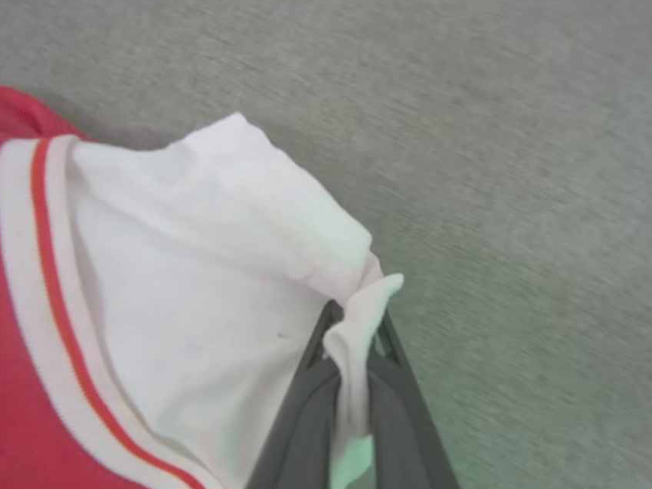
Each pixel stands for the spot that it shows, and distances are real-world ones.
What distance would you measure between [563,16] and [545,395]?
0.15 meters

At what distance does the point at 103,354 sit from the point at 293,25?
13.5cm

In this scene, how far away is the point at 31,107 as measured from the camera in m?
0.13

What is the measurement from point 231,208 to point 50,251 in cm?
6.0

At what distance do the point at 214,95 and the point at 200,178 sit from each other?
4.7 centimetres

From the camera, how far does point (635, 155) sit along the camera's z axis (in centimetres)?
13.5

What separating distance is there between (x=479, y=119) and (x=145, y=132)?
0.404ft

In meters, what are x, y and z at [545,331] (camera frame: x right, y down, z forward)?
(0.075, 0.030, 0.126)

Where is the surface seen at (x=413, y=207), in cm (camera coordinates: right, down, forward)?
(3.1, -1.3, 13.4)

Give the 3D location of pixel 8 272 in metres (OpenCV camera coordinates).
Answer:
(-0.098, 0.009, 0.119)

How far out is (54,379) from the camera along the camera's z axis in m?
0.12

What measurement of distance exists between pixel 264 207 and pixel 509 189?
87 mm

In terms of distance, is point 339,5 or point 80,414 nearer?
point 80,414

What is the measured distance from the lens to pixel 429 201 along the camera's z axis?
0.439 ft

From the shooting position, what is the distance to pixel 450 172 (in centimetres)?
13.5

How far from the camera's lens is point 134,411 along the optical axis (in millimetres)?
119

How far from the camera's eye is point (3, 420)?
118 millimetres

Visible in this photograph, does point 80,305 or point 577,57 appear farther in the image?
point 577,57

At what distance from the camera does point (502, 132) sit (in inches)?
5.40

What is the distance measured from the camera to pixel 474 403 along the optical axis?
0.12 m
